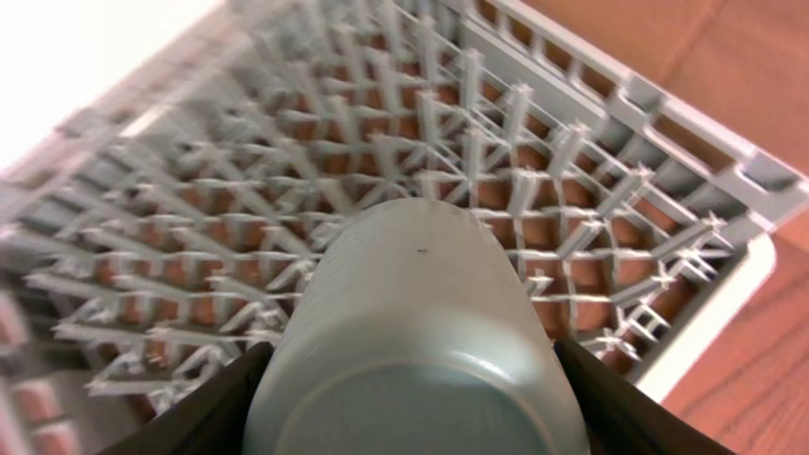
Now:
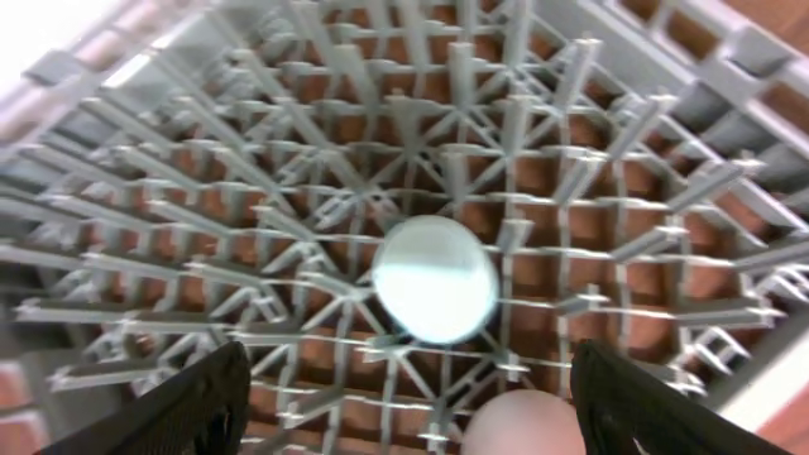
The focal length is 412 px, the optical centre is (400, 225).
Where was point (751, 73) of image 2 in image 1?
[641, 108]
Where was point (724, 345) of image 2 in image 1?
[650, 319]
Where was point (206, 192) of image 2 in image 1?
[212, 224]
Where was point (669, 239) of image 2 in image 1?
[592, 231]
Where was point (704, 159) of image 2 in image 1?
[623, 175]
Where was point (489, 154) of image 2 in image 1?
[455, 180]
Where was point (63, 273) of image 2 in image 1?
[81, 303]
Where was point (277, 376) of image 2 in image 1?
hidden
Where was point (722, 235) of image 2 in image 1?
[643, 234]
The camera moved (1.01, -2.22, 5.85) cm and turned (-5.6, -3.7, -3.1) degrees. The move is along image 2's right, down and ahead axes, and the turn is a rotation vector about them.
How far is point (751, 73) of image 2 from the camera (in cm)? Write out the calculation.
In image 1: (641, 108)
Lens distortion: small
With the camera's turn undone = (641, 108) rotated by (5.6, 3.7, 3.1) degrees = (695, 72)
Parallax in x = 695 - 751 = -56 px
Pixels from centre = 695 - 400 = 295 px
Depth = (focal length × move right - pixels from centre × move ahead) / parallax = (412 × 1.01 - 295 × 5.85) / (-56) = (416.12 - 1725.75) / (-56) = -1309.63 / (-56) = 23.4 cm
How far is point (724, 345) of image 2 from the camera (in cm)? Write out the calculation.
In image 1: (650, 319)
Lens distortion: small
With the camera's turn undone = (650, 319) rotated by (5.6, 3.7, 3.1) degrees = (678, 295)
Parallax in y = 295 - 345 = -50 px
Pixels from centre = 295 - 225 = 70 px
Depth = (focal length × move down - pixels from centre × move ahead) / parallax = (412 × (-2.22) - 70 × 5.85) / (-50) = (-914.64 - 409.5) / (-50) = -1324.14 / (-50) = 26.5 cm
